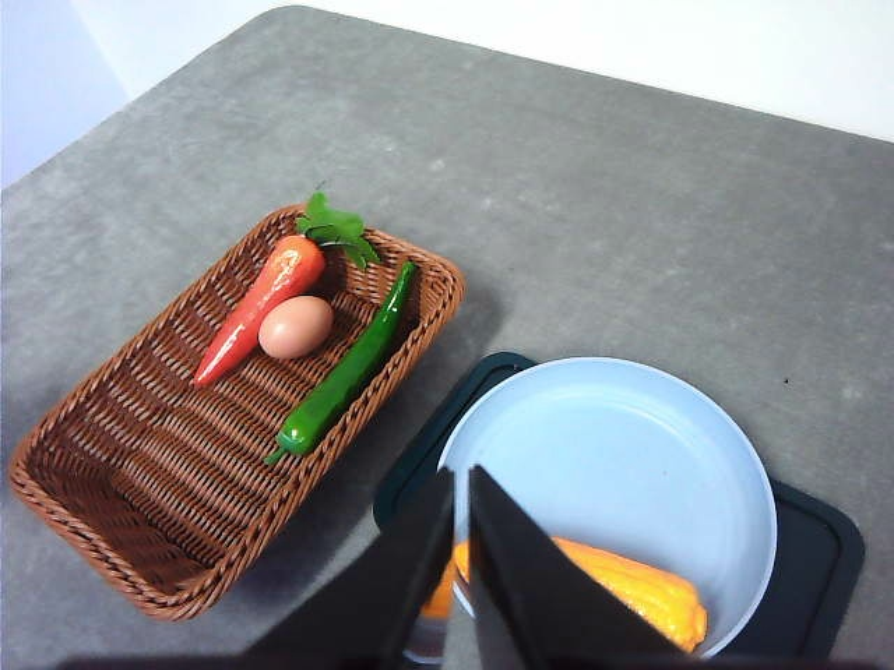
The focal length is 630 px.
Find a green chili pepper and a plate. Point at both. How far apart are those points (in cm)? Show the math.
Green chili pepper: pixel (309, 422), depth ≈ 41.9 cm
Plate: pixel (622, 459), depth ≈ 41.8 cm
Difference across the image ≈ 20.9 cm
Depth difference = 41.9 - 41.8 = 0.1 cm
Total distance = √(difference across the image² + depth difference²) = √(20.9² + 0.1²) = 20.9 cm
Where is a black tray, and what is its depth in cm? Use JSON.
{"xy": [796, 621], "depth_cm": 35.1}
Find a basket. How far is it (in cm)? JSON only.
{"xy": [144, 468], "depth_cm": 45.9}
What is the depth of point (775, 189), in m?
0.56
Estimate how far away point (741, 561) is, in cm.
36.0
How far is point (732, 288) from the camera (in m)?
0.50
